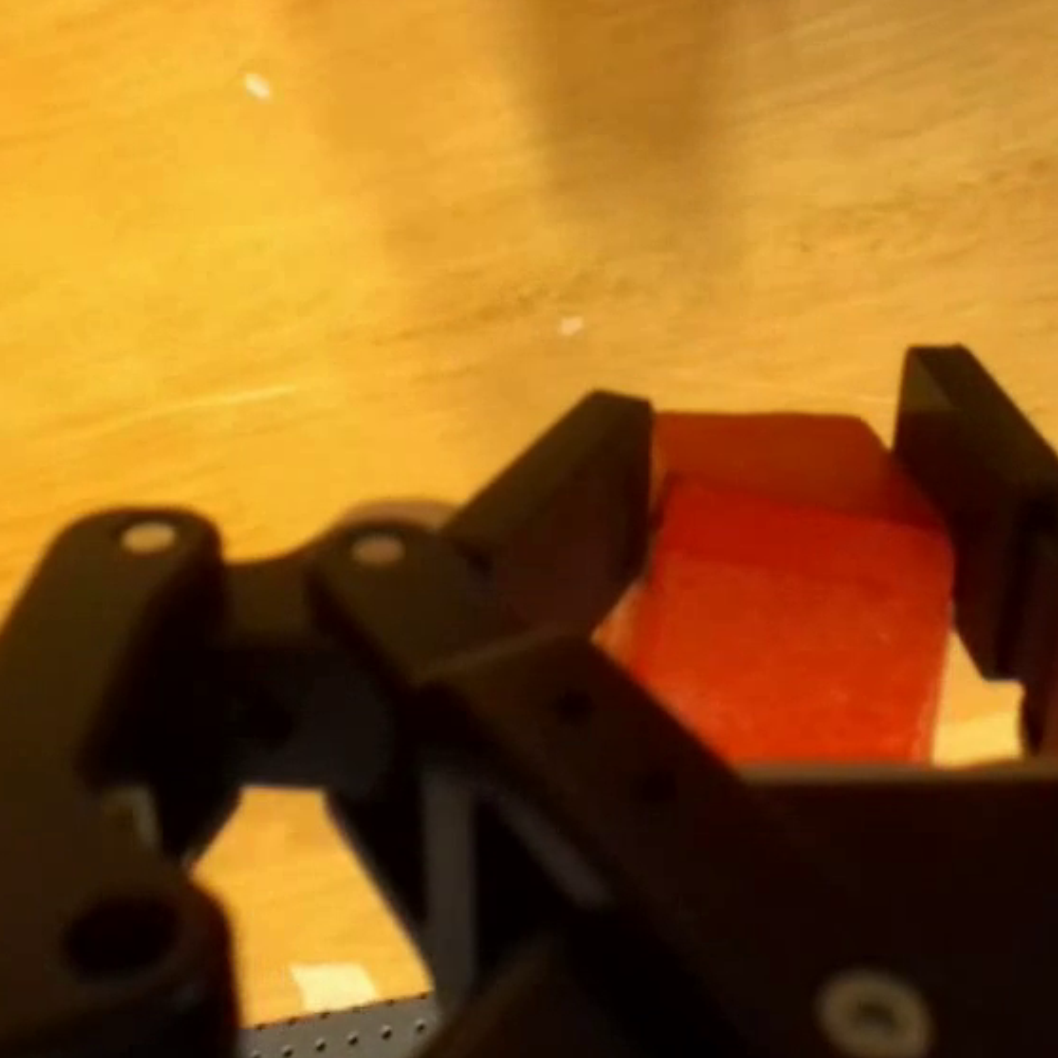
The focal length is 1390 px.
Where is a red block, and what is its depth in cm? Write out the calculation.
Location: (802, 634)
Endpoints: (637, 585), (952, 594)
Size in pixels = √((952 − 637)² + (594 − 585)²) = 315 px
Physical size ≈ 3.2 cm
Distance from the camera = focal length × physical size / size in pixels = 1390 × 3.2 / 315 = 14.1 cm
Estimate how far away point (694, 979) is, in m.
0.068
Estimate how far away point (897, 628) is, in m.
0.141
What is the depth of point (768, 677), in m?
0.142
